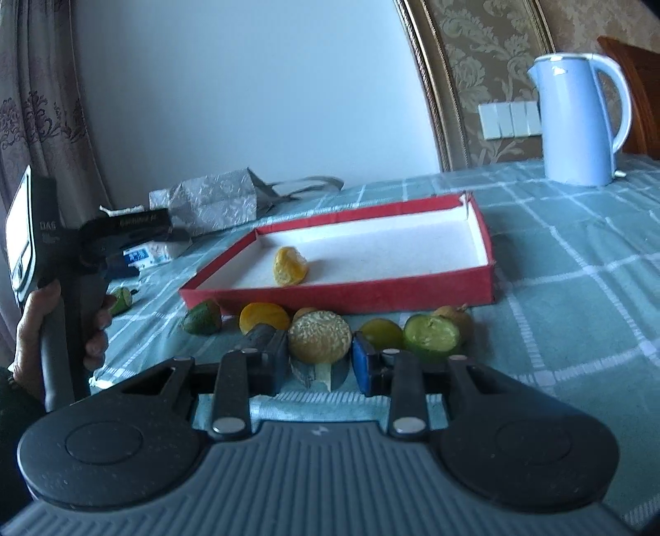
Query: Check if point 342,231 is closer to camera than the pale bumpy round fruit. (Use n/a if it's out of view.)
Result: no
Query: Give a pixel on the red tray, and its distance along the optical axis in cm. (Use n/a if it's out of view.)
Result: 338,295, 24 centimeters
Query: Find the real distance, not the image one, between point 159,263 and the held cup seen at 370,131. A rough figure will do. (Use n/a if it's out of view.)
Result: n/a
